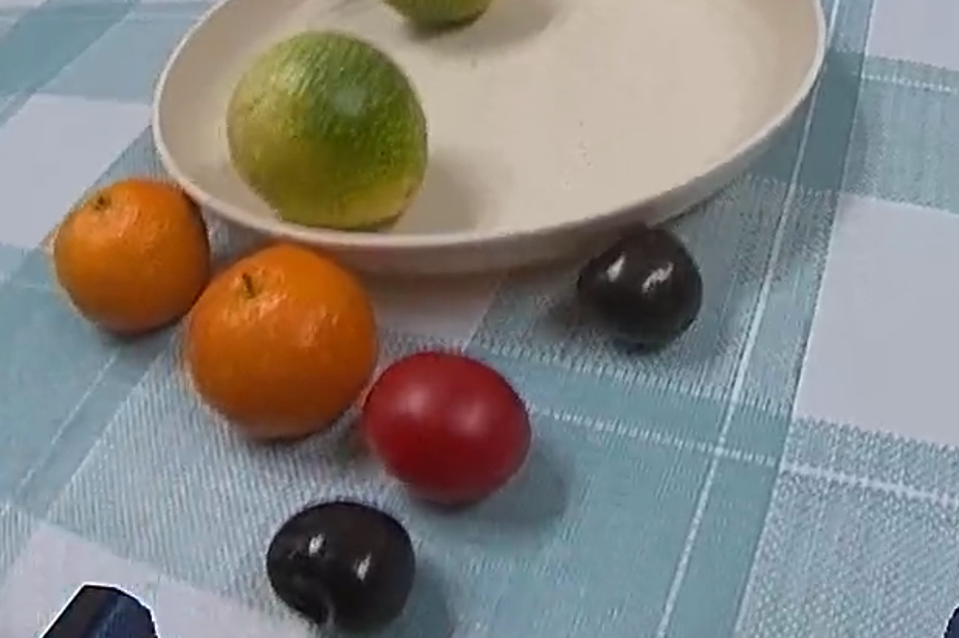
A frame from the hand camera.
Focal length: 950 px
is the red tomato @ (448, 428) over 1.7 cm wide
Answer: Yes.
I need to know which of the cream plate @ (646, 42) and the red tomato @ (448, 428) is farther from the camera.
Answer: Of the cream plate @ (646, 42) and the red tomato @ (448, 428), the one with the larger depth is the cream plate.
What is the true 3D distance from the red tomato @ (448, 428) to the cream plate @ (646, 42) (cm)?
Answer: The segment joining the red tomato @ (448, 428) and the cream plate @ (646, 42) has a length of 16.9 cm.
